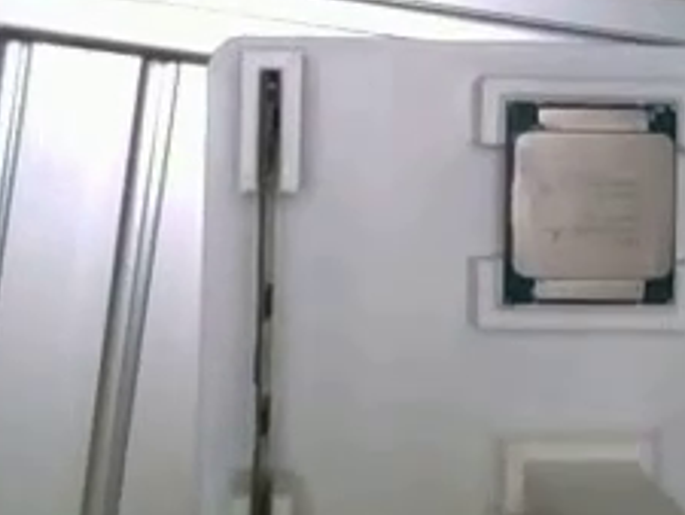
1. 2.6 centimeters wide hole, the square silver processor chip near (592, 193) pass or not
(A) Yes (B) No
(B)
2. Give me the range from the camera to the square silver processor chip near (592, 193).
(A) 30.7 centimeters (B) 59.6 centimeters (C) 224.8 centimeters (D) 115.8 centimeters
(A)
